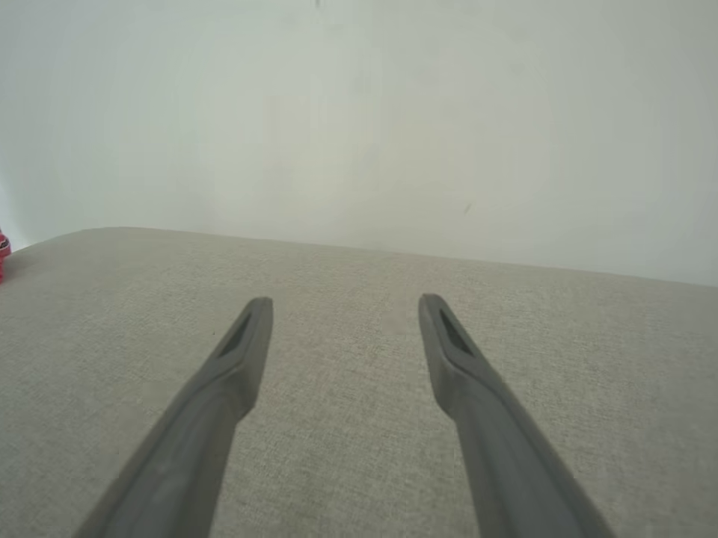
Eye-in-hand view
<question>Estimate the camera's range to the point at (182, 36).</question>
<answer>56.1 cm.</answer>
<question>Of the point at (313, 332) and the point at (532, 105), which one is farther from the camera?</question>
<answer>The point at (532, 105).</answer>
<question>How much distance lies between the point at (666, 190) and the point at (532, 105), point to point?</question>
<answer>16.8 cm.</answer>
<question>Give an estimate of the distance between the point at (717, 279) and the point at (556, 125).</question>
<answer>24.8 cm.</answer>
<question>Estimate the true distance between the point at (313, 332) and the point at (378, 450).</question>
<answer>9.6 cm.</answer>
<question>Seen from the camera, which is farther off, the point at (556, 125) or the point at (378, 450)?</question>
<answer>The point at (556, 125).</answer>
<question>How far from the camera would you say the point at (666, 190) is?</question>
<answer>38.4 cm.</answer>
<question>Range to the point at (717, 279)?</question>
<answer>38.9 cm.</answer>
